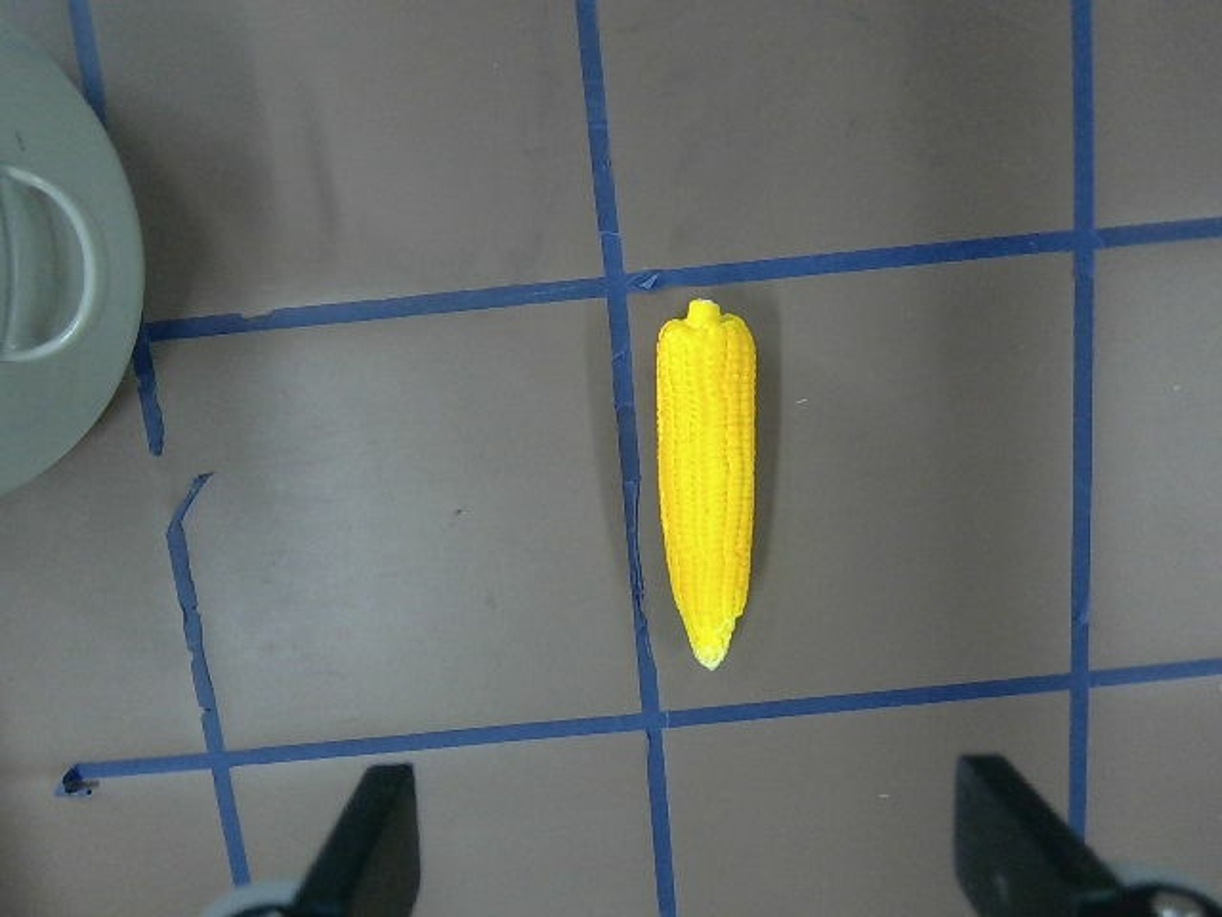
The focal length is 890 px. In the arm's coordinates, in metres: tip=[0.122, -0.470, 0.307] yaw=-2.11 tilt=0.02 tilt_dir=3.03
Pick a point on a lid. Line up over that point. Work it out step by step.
Lid: pixel (69, 230)
Going straight down, the gripper lands at: (636, 496)
Error right in the image ~ -0.222 m
Error up in the image ~ 0.129 m
Image right, in the arm's axes = (cos(yaw), sin(yaw)) = (cos(-2.11), sin(-2.11)) = (-0.513, -0.858)
Image up, in the arm's axes = (-sin(yaw), cos(yaw)) = (0.858, -0.513)
Move = error right * image right + error up * image up = -0.222 * (-0.513, -0.858) + 0.129 * (0.858, -0.513) = (0.225, 0.124) m
New position = tip + move = (0.122, -0.470) + (0.225, 0.124) = (0.347, -0.346) m
Length of the move = sqrt(0.225**2 + 0.124**2) = 0.257 m
Lined up already (within 0.02 m)? 0.257 >= 0.02, so no
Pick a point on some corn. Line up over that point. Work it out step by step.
Corn: pixel (707, 348)
Going straight down, the gripper lands at: (636, 496)
Error right in the image ~ 0.033 m
Error up in the image ~ 0.077 m
Image right, in the arm's axes = (cos(yaw), sin(yaw)) = (cos(-2.11), sin(-2.11)) = (-0.513, -0.858)
Image up, in the arm's axes = (-sin(yaw), cos(yaw)) = (0.858, -0.513)
Move = error right * image right + error up * image up = 0.033 * (-0.513, -0.858) + 0.077 * (0.858, -0.513) = (0.049, -0.068) m
New position = tip + move = (0.122, -0.470) + (0.049, -0.068) = (0.171, -0.538) m
Length of the move = sqrt(0.049**2 + (-0.068)**2) = 0.084 m
Lined up already (within 0.02 m)? 0.084 >= 0.02, so no
